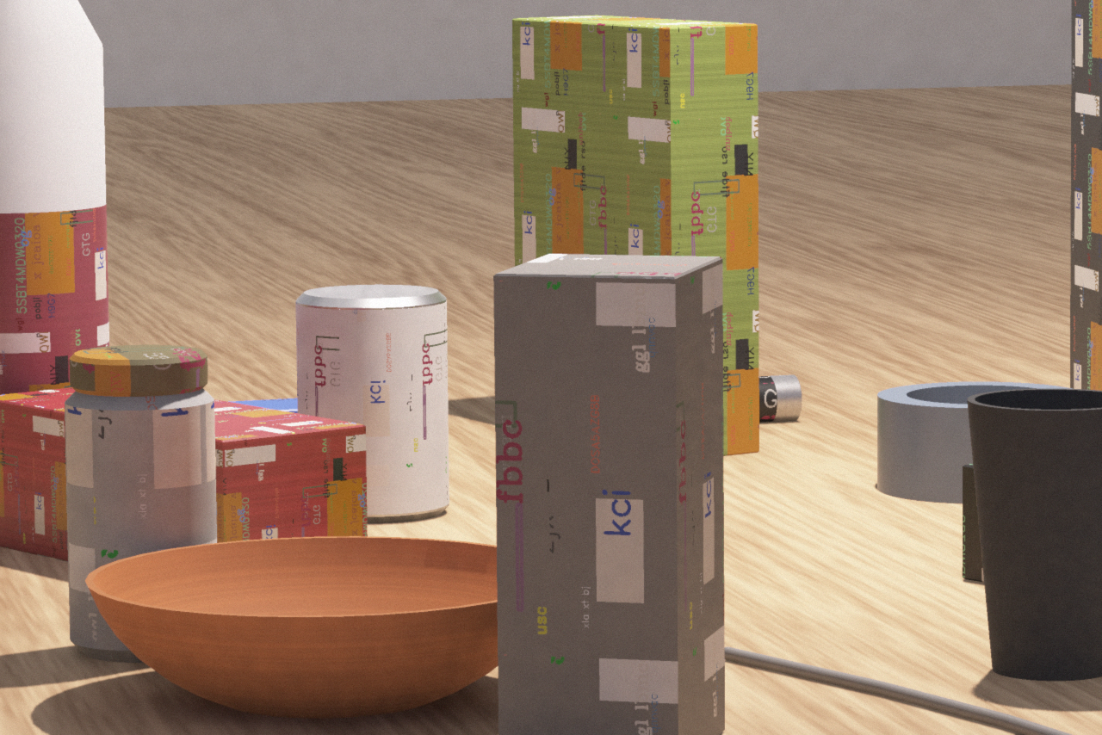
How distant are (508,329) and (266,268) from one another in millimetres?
1837

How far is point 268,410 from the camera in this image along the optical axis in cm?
205.3

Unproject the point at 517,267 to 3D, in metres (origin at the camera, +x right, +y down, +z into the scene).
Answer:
(-0.012, -0.036, 1.614)

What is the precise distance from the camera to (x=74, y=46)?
2137 mm

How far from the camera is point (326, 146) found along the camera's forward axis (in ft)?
15.418

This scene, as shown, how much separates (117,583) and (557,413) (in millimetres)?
252

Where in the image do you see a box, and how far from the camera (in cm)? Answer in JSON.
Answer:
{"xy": [609, 495], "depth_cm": 159.0}

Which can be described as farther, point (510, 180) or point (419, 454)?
point (510, 180)

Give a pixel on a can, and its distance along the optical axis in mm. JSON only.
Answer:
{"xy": [382, 387], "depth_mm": 2159}

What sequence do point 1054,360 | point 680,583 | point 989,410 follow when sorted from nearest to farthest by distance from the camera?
point 680,583 → point 989,410 → point 1054,360

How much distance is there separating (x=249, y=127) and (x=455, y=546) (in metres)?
3.225

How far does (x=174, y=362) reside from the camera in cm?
180.4

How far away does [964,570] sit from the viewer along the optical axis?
199.5 centimetres

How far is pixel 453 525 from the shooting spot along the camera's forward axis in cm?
216.3

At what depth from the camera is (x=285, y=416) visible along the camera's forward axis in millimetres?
2032

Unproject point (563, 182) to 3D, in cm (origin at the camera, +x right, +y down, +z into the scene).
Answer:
(0.7, -10.1, 243.8)

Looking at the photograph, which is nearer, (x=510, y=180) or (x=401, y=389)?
(x=401, y=389)

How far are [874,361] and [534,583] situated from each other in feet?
3.987

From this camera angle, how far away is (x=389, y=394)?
85.05 inches
